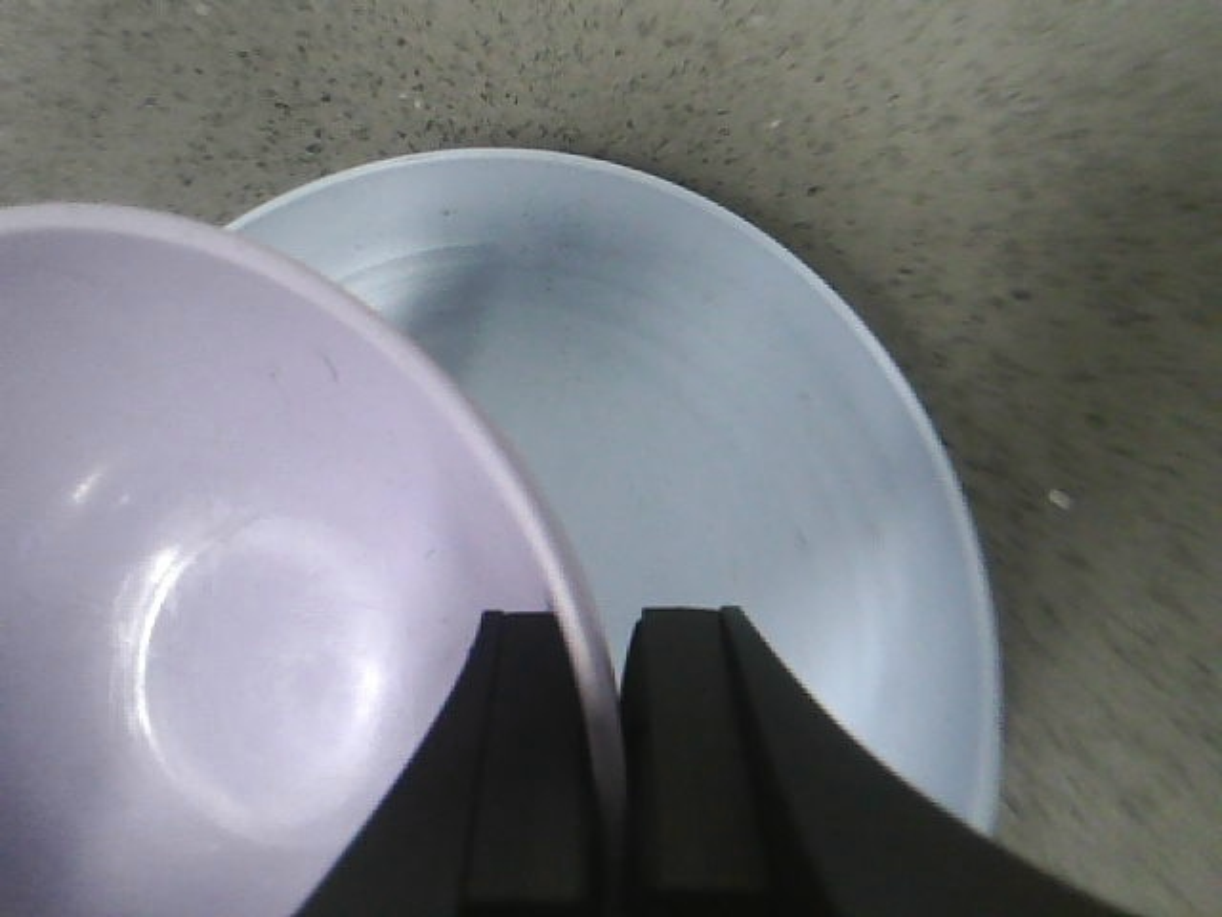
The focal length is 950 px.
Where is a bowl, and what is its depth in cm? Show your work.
Position in the image: (728, 447)
Endpoints: (441, 153), (998, 787)
Size in the image = √((998 − 441)² + (787 − 153)²) = 844 px
Real size ≈ 17.9 cm
Depth = focal length × real size / size in the image = 950 × 17.9 / 844 = 20.1 cm
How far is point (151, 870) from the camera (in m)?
0.150
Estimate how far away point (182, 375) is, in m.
0.137
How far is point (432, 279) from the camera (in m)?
0.228
